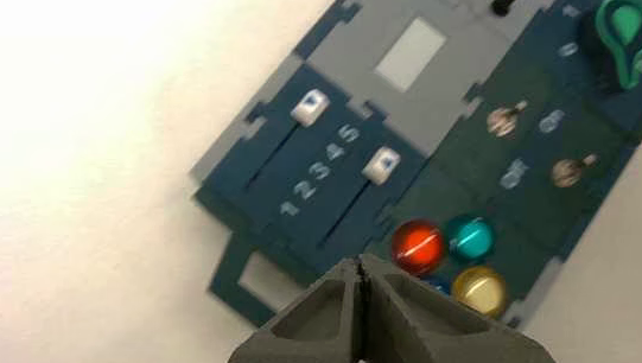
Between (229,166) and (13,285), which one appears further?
(13,285)

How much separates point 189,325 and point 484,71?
0.269 m

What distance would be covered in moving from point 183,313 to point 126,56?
0.655ft

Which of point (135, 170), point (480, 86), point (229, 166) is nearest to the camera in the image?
point (229, 166)

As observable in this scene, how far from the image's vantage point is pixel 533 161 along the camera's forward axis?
12.94 inches

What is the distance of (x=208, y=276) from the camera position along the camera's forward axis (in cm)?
37.4

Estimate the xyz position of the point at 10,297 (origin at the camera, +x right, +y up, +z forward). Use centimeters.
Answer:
(-21.7, -8.1, 35.7)

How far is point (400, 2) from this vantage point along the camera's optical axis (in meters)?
0.337

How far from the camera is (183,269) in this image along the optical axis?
14.70 inches

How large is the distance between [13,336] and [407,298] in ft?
1.139

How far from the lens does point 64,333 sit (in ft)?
1.171

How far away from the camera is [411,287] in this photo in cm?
11.2

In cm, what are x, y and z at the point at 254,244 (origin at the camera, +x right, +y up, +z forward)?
(-3.8, -3.7, 29.9)

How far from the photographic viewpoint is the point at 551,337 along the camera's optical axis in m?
0.398

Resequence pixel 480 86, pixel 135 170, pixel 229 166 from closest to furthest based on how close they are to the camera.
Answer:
pixel 229 166 → pixel 480 86 → pixel 135 170

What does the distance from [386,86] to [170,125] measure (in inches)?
6.65

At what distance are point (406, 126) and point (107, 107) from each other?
0.224m

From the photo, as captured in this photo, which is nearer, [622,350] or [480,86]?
[480,86]

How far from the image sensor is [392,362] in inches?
4.21

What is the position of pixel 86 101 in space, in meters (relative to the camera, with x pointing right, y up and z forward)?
(-0.176, 0.060, 0.386)

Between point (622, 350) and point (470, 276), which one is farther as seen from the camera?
point (622, 350)

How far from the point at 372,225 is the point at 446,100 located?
3.75 inches

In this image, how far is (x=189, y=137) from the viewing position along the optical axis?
0.391m
